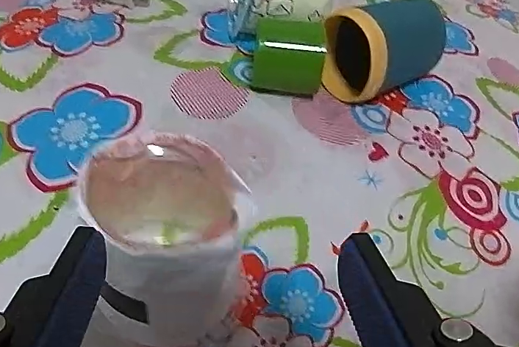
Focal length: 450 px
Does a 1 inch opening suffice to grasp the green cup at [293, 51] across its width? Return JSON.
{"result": false}
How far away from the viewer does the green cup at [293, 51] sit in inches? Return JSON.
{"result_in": 11.5}
